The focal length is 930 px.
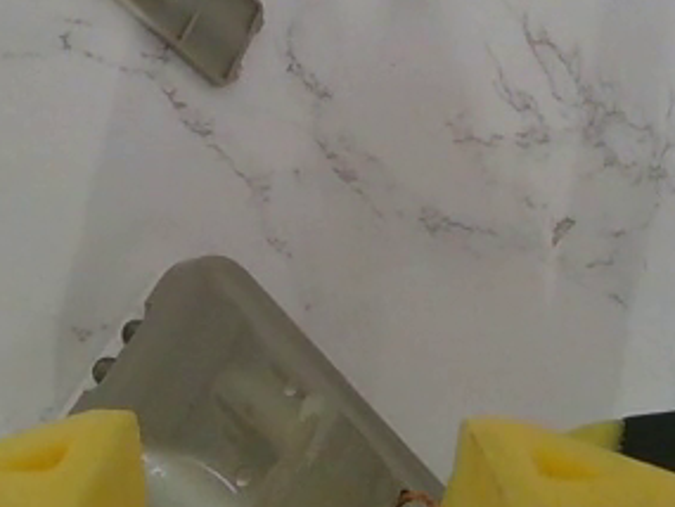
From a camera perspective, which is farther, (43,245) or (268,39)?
(268,39)

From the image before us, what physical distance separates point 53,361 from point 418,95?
11.9 cm

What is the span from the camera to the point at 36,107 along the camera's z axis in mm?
154

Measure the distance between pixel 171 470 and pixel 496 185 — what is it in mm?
138

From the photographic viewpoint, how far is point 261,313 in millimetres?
159

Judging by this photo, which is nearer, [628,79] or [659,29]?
[628,79]

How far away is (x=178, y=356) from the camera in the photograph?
0.477ft

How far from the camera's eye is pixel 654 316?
30.1cm

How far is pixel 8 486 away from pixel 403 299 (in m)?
0.15

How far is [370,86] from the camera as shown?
0.22 meters

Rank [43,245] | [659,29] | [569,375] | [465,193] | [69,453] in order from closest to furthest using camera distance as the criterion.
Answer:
1. [69,453]
2. [43,245]
3. [465,193]
4. [569,375]
5. [659,29]

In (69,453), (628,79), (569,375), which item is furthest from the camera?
(628,79)

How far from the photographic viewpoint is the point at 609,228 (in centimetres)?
28.9

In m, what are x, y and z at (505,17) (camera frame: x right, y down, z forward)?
(0.049, -0.069, 0.267)

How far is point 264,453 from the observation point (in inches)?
5.90

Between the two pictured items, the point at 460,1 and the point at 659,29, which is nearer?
the point at 460,1

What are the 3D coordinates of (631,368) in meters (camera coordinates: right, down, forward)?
(0.087, 0.034, 0.284)

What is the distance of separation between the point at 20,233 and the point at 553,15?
0.20m

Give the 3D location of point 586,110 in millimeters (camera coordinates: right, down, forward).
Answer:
(78, -45, 291)

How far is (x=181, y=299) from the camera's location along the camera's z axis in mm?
150

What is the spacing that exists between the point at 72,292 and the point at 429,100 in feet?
0.37

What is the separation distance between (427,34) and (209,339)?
0.397 feet

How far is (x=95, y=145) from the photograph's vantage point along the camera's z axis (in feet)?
0.53
